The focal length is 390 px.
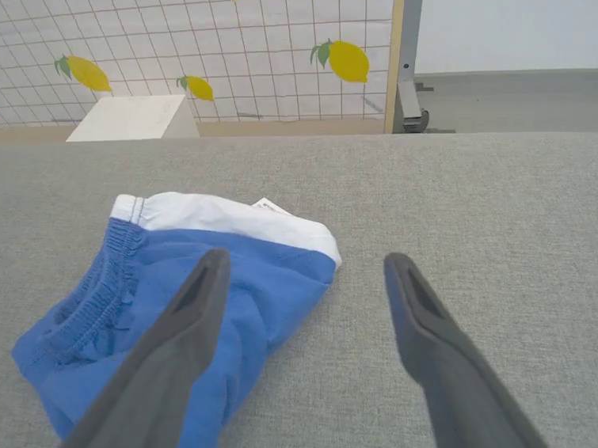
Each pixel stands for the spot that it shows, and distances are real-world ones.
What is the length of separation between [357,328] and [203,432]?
10.5 centimetres

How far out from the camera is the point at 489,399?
2.62 inches

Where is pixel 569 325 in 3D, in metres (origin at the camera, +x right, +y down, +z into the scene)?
(0.154, 0.058, 0.221)

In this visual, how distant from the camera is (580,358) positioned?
0.685ft

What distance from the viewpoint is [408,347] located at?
3.41 inches

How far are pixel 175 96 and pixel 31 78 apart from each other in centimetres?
35.2

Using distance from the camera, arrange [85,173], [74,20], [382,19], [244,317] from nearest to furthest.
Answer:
[244,317] → [85,173] → [382,19] → [74,20]

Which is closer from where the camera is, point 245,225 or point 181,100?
point 245,225

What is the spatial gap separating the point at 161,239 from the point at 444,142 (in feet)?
0.866

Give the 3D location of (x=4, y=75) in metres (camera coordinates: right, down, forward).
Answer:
(-0.695, -0.351, 0.900)

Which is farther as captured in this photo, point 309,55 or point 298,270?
point 309,55

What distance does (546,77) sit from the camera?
0.939 meters

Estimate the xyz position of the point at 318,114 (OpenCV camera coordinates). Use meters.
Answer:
(0.045, -0.247, 0.883)

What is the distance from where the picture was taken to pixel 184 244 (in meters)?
0.232

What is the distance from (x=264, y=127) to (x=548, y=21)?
66.6 centimetres

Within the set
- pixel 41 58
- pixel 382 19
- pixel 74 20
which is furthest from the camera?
pixel 41 58

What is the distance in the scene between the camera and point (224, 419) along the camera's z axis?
0.570ft

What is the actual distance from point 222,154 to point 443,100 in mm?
801

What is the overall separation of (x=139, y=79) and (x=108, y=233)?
0.758 meters

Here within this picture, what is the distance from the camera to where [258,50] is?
0.790 metres

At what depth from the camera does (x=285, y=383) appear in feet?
0.701

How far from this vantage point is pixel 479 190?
0.993ft

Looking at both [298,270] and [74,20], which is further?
[74,20]
